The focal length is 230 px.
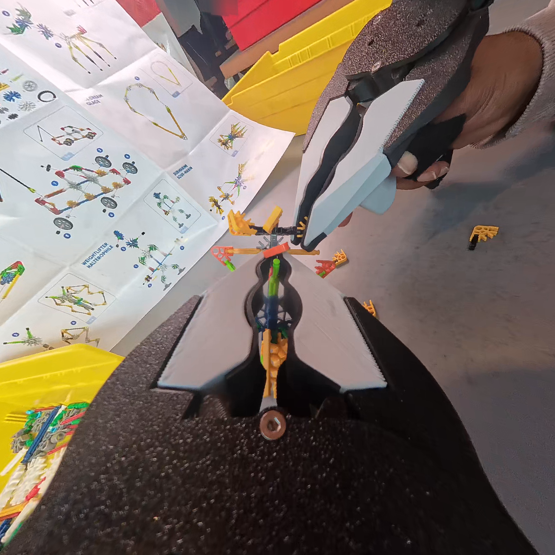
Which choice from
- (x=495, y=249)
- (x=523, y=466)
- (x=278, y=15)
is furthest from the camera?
(x=278, y=15)

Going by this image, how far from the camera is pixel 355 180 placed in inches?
5.13

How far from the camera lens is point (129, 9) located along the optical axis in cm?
39.8

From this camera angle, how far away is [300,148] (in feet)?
1.362

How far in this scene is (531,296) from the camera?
0.151 m

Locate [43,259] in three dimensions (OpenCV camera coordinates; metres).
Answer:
(-0.294, -0.023, 0.293)

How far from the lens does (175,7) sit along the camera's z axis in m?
2.707

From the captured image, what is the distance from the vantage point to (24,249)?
10.99 inches

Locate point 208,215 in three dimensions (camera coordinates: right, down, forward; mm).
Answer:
(-113, -102, 383)

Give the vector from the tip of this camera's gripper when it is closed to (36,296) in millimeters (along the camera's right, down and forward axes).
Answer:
(-320, 40, 157)

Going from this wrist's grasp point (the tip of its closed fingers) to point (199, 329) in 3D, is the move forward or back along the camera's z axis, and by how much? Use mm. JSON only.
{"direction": "back", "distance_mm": 71}

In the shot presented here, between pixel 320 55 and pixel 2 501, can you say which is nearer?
pixel 2 501

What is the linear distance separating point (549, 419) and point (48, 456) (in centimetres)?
42.9

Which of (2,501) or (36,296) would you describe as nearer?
(2,501)

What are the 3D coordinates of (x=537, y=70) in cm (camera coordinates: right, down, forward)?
(15.9, -12.6, 14.2)

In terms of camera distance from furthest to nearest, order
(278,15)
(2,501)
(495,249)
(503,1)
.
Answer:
(278,15), (503,1), (2,501), (495,249)

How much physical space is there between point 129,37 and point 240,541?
58.4 cm

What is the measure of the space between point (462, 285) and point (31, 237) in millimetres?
449

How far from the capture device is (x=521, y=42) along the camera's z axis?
0.453ft

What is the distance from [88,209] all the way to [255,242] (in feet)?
0.730

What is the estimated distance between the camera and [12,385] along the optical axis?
24.4cm

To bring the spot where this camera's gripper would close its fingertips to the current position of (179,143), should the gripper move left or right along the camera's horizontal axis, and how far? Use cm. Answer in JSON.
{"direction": "left", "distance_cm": 16.1}

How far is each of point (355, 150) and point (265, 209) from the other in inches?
9.11

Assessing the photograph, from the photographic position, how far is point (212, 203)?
0.392m

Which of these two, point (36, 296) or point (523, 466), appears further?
point (36, 296)

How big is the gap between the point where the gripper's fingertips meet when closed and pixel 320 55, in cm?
33.8

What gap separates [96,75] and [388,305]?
49.8 centimetres
